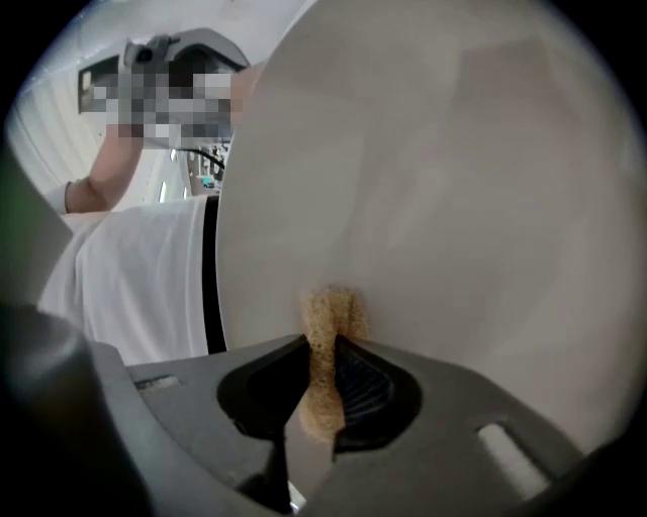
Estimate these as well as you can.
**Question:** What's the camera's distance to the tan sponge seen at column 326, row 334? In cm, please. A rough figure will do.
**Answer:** 10

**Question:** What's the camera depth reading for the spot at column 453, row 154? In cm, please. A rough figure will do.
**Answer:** 8

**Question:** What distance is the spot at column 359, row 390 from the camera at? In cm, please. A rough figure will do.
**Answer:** 7

